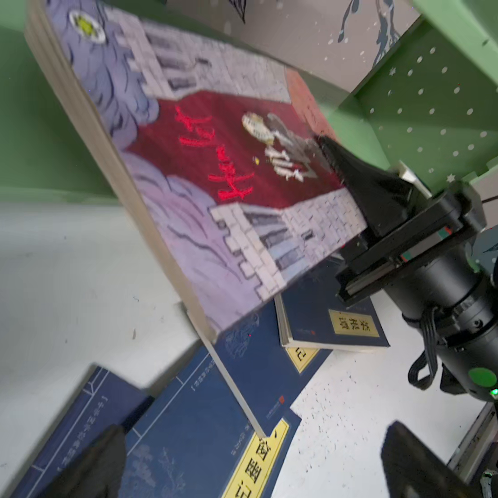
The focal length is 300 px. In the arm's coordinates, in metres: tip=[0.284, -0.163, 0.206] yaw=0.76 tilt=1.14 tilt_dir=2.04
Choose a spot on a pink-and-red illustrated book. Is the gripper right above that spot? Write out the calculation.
Pink-and-red illustrated book: at (219, 163)
Where the gripper would land: (117, 460)
Offset right in the picture ≈ -0.023 m, ignoring height (the point only appears right of the landing spot because of the viewpoint)
Offset up in the picture ≈ 0.095 m
Picture right, in the arm's axes = (cos(yaw), sin(yaw)) = (cos(0.76), sin(0.76)) = (0.725, 0.689)
Picture up, in the arm's axes = (-sin(yaw), cos(yaw)) = (-0.689, 0.725)
Move = offset right × picture right + offset up × picture up = -0.023 × (0.725, 0.689) + 0.095 × (-0.689, 0.725) = (-0.082, 0.053) m
Target = tip + move = (0.284, -0.163) + (-0.082, 0.053) = (0.202, -0.110) m
Distance to move = √((-0.082)² + 0.053²) = 0.098 m
Lined up (within 0.02 m)? 0.098 ≥ 0.02, so no
